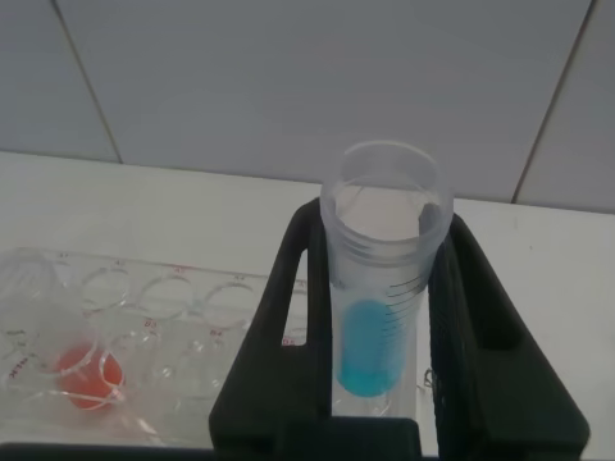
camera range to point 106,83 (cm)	39.0
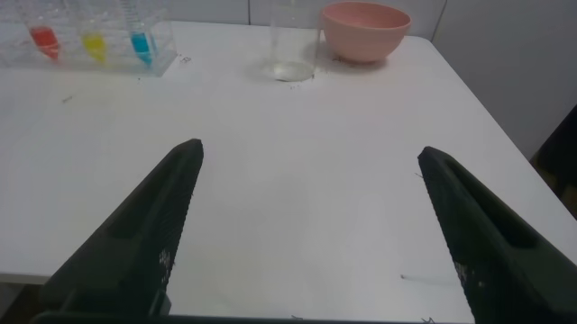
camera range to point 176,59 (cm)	49.6
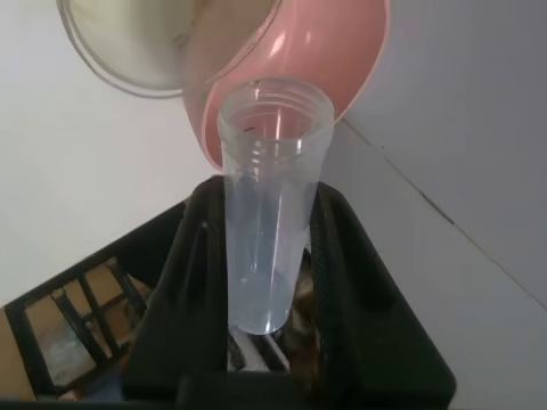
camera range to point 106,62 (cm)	22.1
